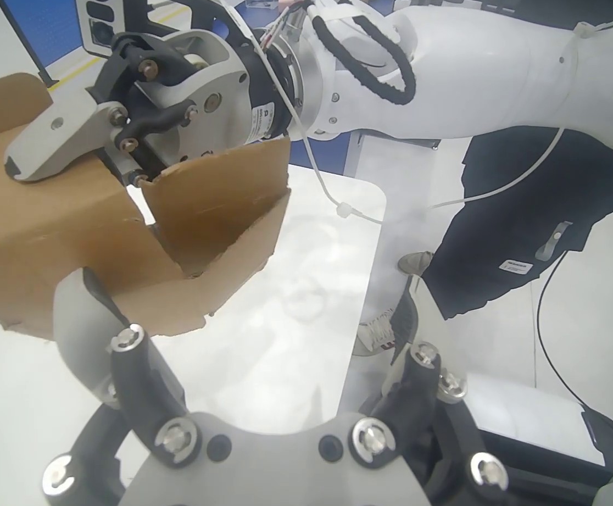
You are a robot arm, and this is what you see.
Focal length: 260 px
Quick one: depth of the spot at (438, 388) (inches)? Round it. Approximately 3 in
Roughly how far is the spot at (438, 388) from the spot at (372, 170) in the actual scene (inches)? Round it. Approximately 66 in
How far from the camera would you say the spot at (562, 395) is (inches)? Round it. Approximately 38 in
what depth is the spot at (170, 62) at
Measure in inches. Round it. Approximately 4 in
